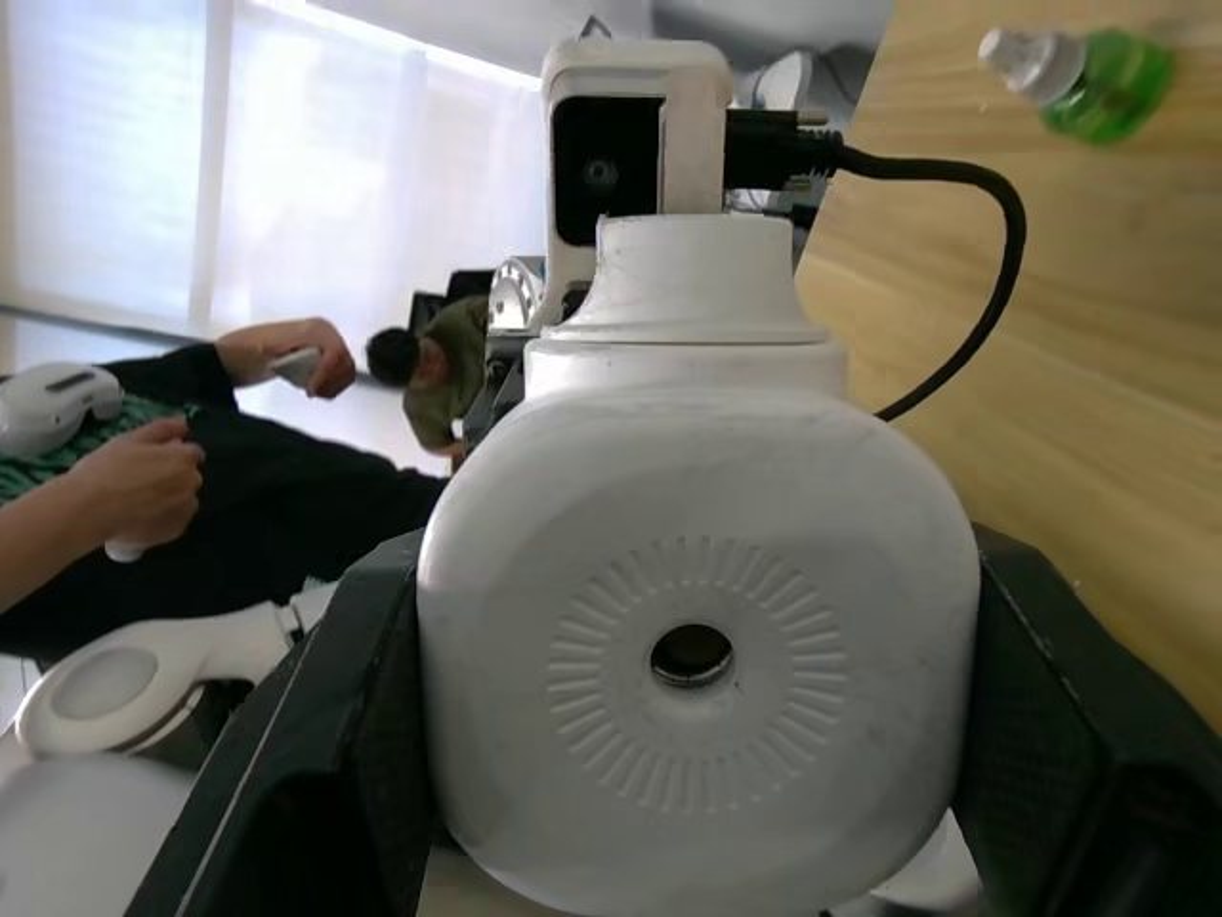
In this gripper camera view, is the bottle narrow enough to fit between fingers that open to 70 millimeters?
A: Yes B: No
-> A
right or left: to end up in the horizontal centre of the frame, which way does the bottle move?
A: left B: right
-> A
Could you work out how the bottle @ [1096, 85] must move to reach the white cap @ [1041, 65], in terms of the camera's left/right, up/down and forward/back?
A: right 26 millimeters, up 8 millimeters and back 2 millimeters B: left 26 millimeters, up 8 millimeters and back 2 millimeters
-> B
